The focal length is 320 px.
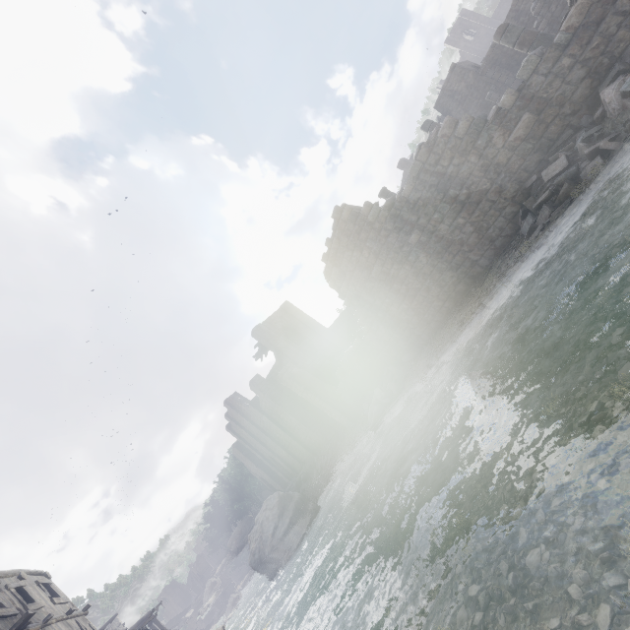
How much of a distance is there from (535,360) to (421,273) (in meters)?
8.07

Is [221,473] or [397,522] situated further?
[221,473]

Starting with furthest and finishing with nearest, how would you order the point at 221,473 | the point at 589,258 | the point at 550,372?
the point at 221,473
the point at 589,258
the point at 550,372

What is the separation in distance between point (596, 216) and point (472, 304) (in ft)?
18.4

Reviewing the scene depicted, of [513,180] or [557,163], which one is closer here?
[557,163]

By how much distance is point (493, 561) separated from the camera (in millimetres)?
4426

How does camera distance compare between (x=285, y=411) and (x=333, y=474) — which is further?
(x=285, y=411)

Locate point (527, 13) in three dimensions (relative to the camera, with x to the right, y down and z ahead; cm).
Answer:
(1866, -2653, 2770)

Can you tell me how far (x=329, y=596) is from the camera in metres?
9.84

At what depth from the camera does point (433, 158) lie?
11.7 meters

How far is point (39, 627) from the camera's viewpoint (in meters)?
11.5

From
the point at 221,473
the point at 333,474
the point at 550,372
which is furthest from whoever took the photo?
the point at 221,473

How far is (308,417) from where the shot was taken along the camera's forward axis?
29.1 meters

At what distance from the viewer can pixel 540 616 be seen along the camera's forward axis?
131 inches

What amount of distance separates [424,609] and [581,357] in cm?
498

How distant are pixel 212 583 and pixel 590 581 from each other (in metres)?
72.6

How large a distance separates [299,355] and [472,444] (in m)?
26.2

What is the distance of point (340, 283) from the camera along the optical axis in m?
17.5

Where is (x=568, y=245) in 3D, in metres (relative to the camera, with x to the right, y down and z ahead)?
(6.37, -1.74, 7.91)

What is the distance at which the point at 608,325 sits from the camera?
17.3ft

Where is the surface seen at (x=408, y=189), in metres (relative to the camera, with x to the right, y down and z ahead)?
(3.76, -5.07, 12.73)

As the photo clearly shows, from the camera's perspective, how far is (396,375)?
58.5ft

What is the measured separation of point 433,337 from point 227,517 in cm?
8205
